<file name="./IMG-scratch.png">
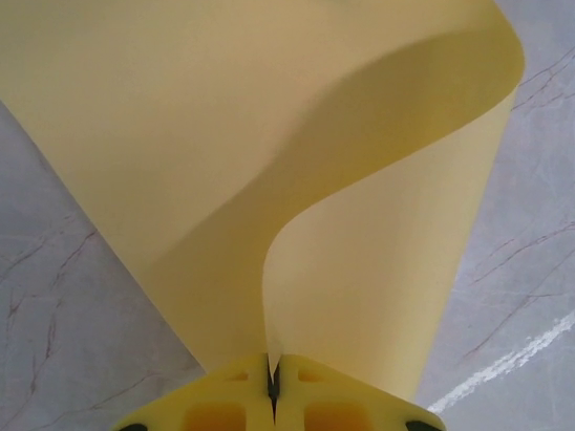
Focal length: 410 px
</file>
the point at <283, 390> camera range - 7.2 cm
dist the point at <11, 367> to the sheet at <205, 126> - 6.8 cm
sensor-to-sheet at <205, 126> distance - 9.0 cm
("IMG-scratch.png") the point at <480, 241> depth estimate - 11.4 cm
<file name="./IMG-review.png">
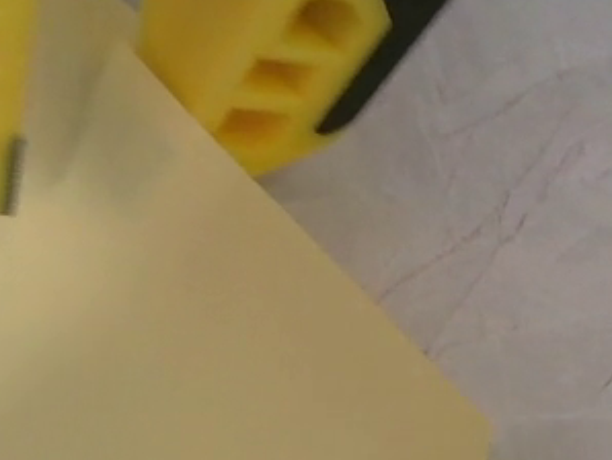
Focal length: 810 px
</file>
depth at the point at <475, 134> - 17.2 cm
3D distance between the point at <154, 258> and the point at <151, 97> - 2.5 cm
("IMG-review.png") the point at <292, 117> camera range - 12.9 cm
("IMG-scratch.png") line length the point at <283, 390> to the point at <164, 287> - 3.7 cm
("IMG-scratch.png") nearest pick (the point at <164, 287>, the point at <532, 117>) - the point at <164, 287>
